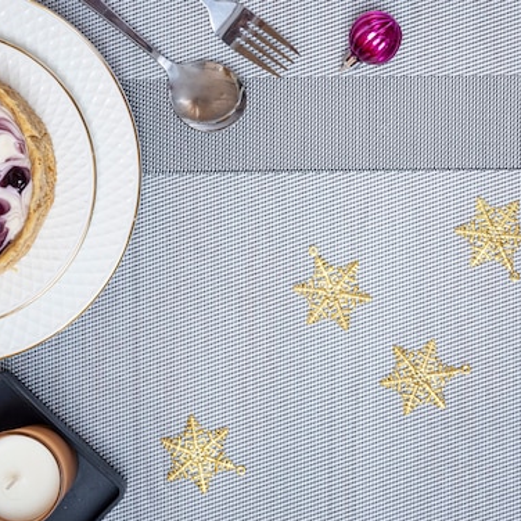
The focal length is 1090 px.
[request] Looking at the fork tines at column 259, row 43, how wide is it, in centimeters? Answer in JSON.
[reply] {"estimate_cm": 2.2}
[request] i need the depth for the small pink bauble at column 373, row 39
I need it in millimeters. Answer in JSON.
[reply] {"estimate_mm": 591}
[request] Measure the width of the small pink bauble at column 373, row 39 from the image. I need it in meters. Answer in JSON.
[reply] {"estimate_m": 0.028}
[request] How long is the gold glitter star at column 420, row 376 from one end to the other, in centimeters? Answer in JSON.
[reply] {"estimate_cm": 5.0}
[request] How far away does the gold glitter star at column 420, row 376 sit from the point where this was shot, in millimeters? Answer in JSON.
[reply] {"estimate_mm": 622}
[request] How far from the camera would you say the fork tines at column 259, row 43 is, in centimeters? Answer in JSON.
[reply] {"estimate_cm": 60.8}
